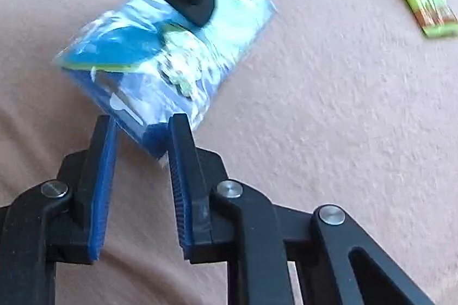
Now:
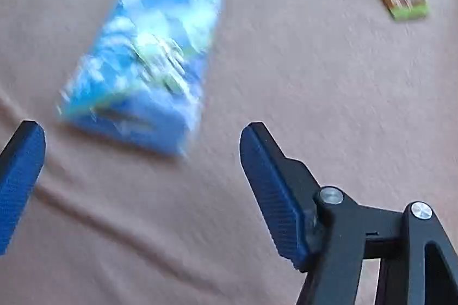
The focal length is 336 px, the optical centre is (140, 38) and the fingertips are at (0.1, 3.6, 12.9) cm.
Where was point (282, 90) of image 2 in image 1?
[312, 112]
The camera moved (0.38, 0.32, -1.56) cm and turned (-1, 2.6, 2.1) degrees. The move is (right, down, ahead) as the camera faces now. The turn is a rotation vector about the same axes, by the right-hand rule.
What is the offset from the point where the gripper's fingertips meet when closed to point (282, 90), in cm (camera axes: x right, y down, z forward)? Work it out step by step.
Same point in image 1: (312, 112)
Lens distortion: too large to triangulate
Estimated depth ~ 16.8 cm
Right of the camera ~ 7.6 cm
Down from the camera ~ 2.8 cm
From the fingertips = (right, down, depth) - fingertips = (7.6, 2.8, 16.8) - (0.1, 3.6, 12.9) = (7.5, -0.8, 3.9) cm
Would the fingertips close on that exact spot? no
